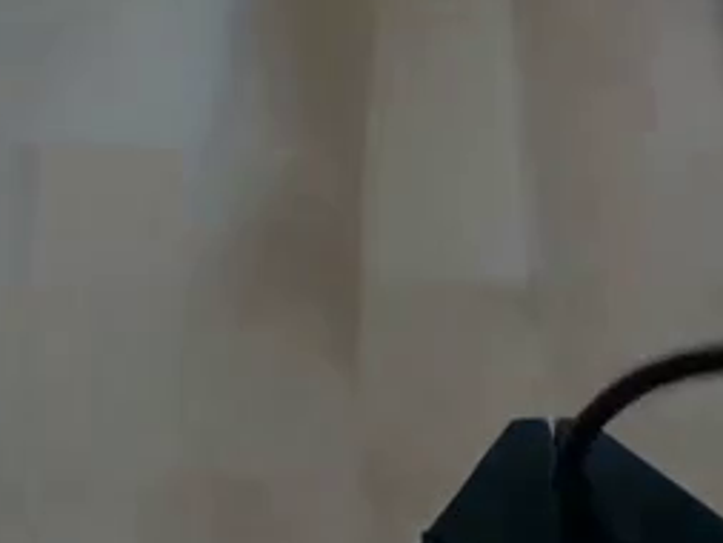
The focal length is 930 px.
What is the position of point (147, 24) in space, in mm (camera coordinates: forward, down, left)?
(280, -71, 61)

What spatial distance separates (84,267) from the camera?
22.7 centimetres

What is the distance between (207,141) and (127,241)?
0.04m

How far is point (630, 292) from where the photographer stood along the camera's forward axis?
0.23 meters

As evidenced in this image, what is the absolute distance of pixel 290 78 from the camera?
270 millimetres

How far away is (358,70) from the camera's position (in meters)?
0.28

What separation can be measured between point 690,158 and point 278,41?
0.410 feet

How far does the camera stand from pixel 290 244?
0.770 ft

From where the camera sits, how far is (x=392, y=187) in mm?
248

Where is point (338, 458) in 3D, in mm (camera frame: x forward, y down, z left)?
(201, 40, 4)

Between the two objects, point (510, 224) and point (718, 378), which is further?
point (510, 224)

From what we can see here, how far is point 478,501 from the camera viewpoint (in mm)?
81

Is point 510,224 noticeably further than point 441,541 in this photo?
Yes

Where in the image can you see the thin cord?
[584,430]

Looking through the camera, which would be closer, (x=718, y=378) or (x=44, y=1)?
(x=718, y=378)

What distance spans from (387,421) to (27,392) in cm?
7.7

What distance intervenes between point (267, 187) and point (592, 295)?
0.09 metres

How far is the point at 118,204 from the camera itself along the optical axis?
239mm
